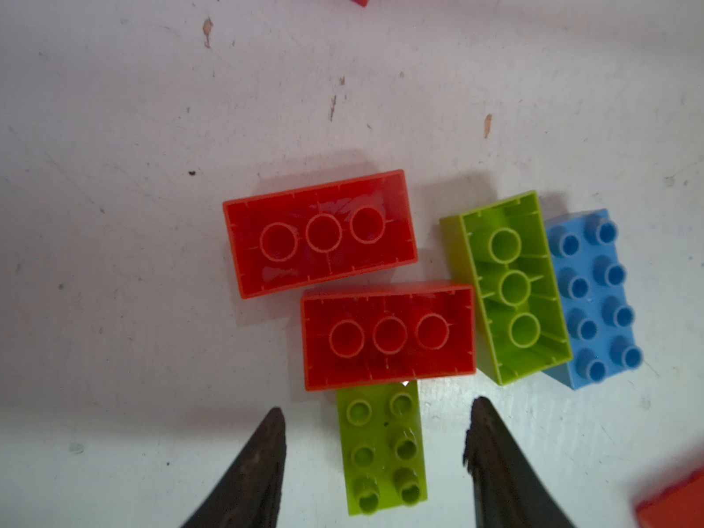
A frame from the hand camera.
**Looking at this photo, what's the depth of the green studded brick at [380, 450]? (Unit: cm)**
11.7

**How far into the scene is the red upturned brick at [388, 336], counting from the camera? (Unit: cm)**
11.0

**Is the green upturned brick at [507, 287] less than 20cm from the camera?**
yes

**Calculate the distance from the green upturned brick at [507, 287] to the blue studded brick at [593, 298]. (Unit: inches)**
1.4

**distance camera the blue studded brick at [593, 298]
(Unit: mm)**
120

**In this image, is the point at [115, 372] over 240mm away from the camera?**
no

